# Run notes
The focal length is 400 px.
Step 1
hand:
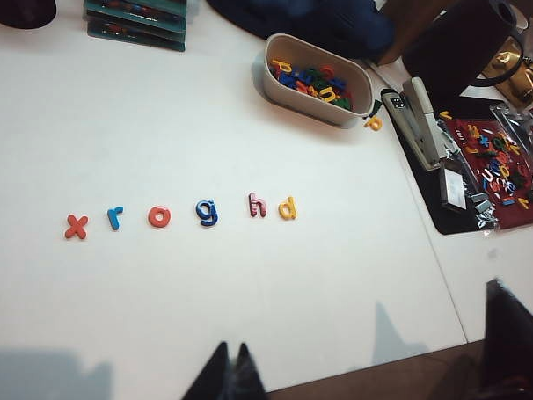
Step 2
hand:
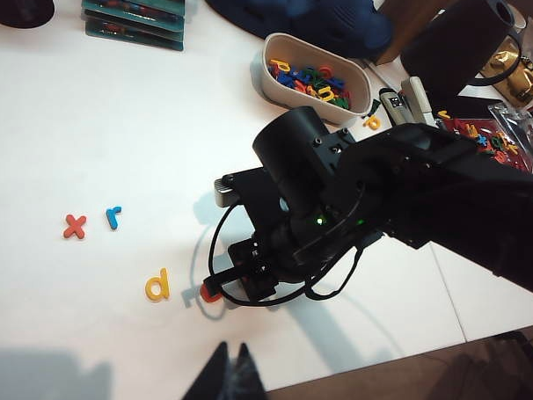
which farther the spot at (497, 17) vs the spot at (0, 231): the spot at (497, 17)
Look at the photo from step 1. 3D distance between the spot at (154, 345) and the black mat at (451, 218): 19.6 in
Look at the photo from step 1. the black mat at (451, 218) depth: 25.6 in
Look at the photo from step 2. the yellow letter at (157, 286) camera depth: 16.8 in
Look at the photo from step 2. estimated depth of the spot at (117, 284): 16.3 in
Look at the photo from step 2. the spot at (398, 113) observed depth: 27.8 in
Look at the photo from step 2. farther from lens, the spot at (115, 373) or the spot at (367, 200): the spot at (115, 373)
